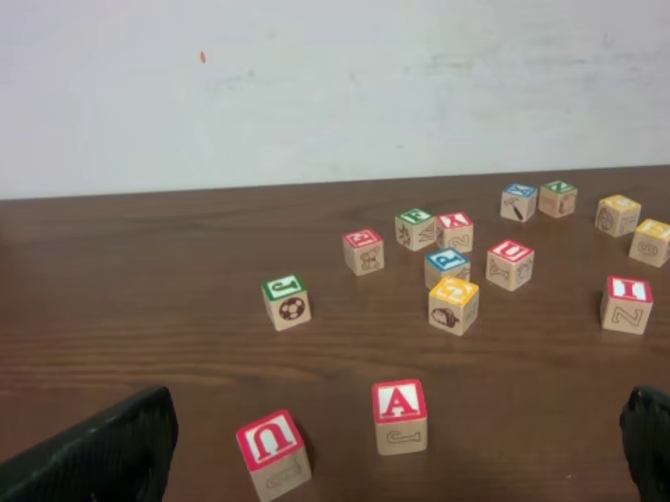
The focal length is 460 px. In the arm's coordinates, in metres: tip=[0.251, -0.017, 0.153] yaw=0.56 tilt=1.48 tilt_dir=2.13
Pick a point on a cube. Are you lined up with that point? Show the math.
Cube: pixel (401, 409)
Spot straight below the gripper: below the image
Offset right in the image: about 0.000 m
Offset up in the image: about 0.111 m
Image right, in the arm's axes = (cos(yaw), sin(yaw)) = (cos(0.56), sin(0.56)) = (0.847, 0.531)
Image up, in the arm's axes = (-sin(yaw), cos(yaw)) = (-0.531, 0.847)
Move = offset right * image right + offset up * image up = 0.000 * (0.847, 0.531) + 0.111 * (-0.531, 0.847) = (-0.059, 0.094) m
New position = tip + move = (0.251, -0.017) + (-0.059, 0.094) = (0.192, 0.077) m
Length of the move = sqrt((-0.059)^2 + 0.094^2) = 0.111 m
Lined up (within 0.02 m)? 0.111 >= 0.02, so no
